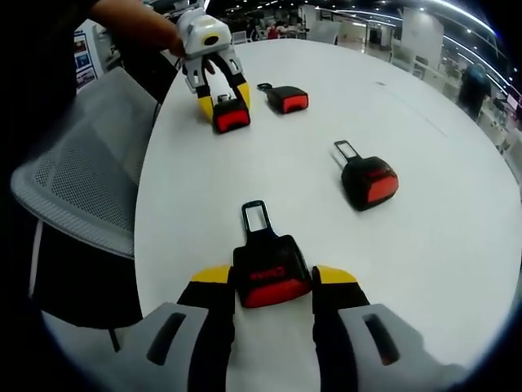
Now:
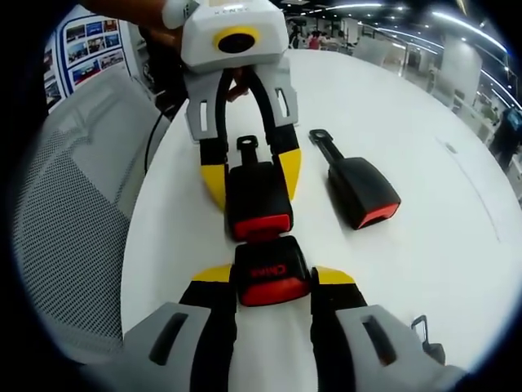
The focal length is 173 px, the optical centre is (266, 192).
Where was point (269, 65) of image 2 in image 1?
[225, 50]
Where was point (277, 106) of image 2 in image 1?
[232, 66]
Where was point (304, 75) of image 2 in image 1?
[256, 59]
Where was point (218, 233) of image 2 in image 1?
[206, 130]
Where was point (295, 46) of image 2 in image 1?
[254, 39]
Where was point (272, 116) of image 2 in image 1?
[230, 72]
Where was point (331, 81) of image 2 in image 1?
[277, 59]
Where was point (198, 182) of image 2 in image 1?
[190, 118]
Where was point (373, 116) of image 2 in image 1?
[305, 72]
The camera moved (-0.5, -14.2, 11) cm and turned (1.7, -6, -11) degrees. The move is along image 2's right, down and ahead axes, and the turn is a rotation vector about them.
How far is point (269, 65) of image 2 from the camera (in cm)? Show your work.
Match in image 1: (225, 50)
Lens distortion: too large to triangulate
Depth by eye ≈ 11.9 cm
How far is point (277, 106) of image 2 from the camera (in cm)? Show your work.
Match in image 1: (232, 66)
Lens distortion: too large to triangulate
Depth by eye ≈ 13.6 cm
